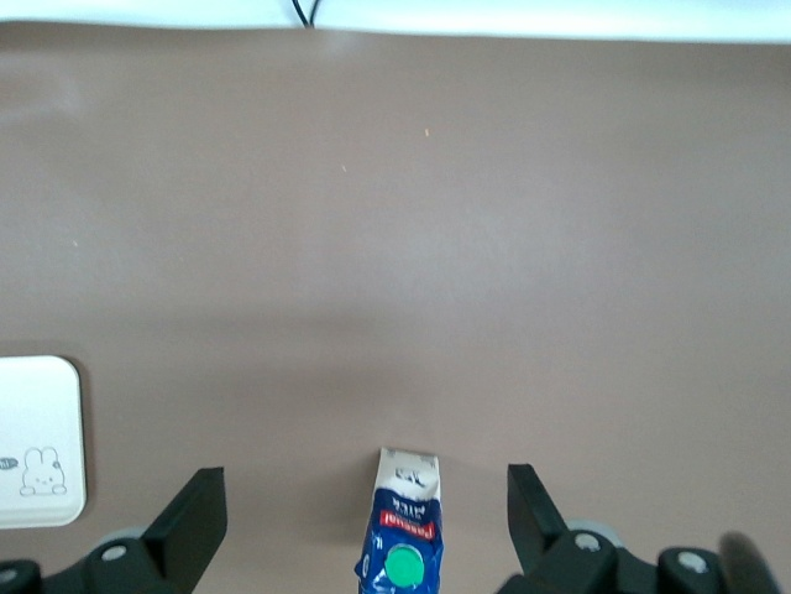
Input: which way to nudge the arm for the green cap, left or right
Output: Right.
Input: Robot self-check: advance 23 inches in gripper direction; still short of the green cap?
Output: No.
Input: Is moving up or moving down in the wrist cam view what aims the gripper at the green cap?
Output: Down.
